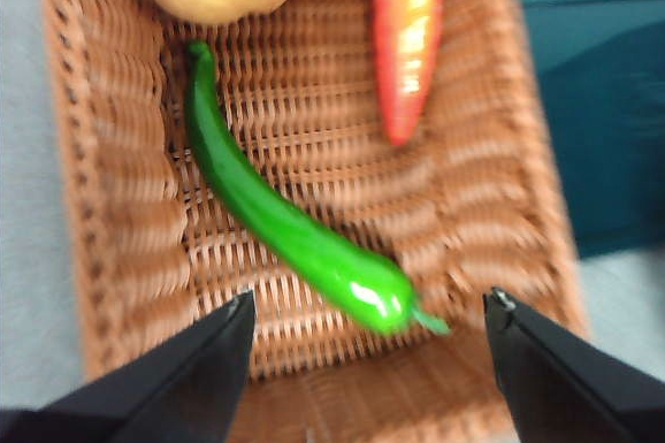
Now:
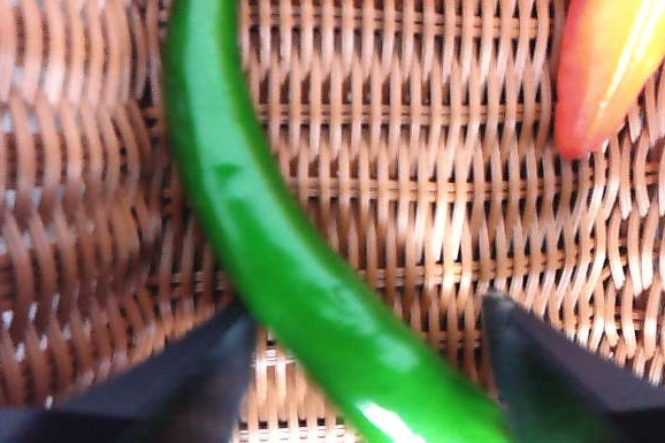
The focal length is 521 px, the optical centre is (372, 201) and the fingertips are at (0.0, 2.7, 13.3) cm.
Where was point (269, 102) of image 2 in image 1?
[235, 141]
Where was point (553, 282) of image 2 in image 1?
[411, 216]
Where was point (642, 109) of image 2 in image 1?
[432, 117]
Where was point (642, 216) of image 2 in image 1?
[446, 172]
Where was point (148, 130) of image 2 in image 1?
[175, 164]
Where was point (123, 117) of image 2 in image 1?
[164, 158]
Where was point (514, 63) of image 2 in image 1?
[360, 104]
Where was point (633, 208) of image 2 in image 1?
[441, 169]
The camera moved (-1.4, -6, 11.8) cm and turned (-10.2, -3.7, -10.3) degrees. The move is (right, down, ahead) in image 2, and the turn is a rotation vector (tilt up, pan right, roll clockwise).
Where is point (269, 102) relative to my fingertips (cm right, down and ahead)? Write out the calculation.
In image 1: (235, 141)
Lens distortion: small
Without the rotation = (235, 141) rotated by (10.2, 3.7, 10.3) degrees = (287, 24)
Disparity in y = 24 - 102 = -78 px
Pixels from centre = 24 - 201 = -177 px
Depth = (focal length * move down - pixels from centre * move ahead) / disparity = (521 * (-6) - (-177) * 11.8) / (-78) = (-3126 - (-2088.6)) / (-78) = -1037.4 / (-78) = 13.3 cm
Right of the camera = (x - centre x) * depth / focal length = (269 - 372) * 13.3 / 521 = -2.6 cm
Down from the camera = (y - centre y) * depth / focal length = (102 - 201) * 13.3 / 521 = -2.5 cm
Offset = (right, down, depth) - fingertips = (-2.6, -2.5, 13.3) - (0.0, 2.7, 13.3) = (-2.6, -5.2, 0.0) cm
Between the fingers? no
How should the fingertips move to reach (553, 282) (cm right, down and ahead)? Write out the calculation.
In image 1: (411, 216)
Lens distortion: small
Without the rotation = (411, 216) rotated by (10.2, 3.7, 10.3) degrees = (451, 133)
Disparity in y = 133 - 282 = -149 px
Pixels from centre = 133 - 201 = -68 px
Depth = (focal length * move down - pixels from centre * move ahead) / disparity = (521 * (-6) - (-68) * 11.8) / (-149) = (-3126 - (-802.4)) / (-149) = -2323.6 / (-149) = 15.6 cm
Right of the camera = (x - centre x) * depth / focal length = (553 - 372) * 15.6 / 521 = 5.4 cm
Down from the camera = (y - centre y) * depth / focal length = (282 - 201) * 15.6 / 521 = 2.4 cm
Offset = (right, down, depth) - fingertips = (5.4, 2.4, 15.6) - (0.0, 2.7, 13.3) = (5.4, -0.3, 2.3) cm
Between the fingers? no
